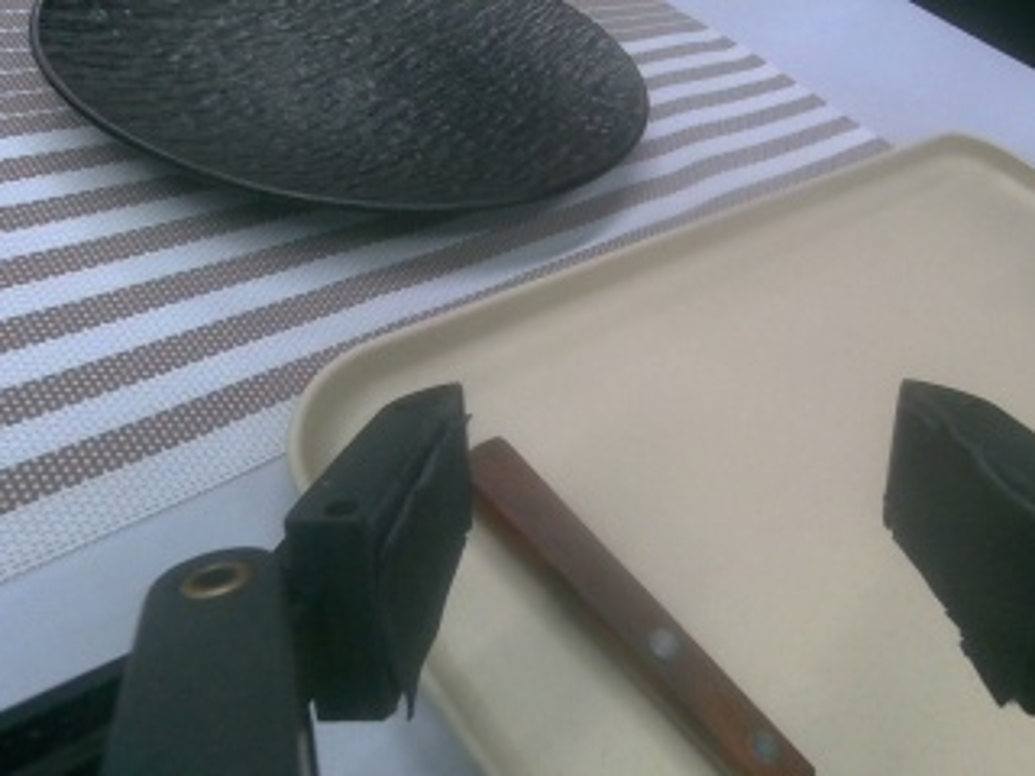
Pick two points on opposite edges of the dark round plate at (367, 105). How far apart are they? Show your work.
True span: about 18.7 cm
Opposite edges: (72, 105), (645, 105)
Apparent span = 645 - 72 = 573 px
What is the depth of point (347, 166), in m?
0.224
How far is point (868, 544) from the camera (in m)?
0.188
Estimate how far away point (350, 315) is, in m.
0.200
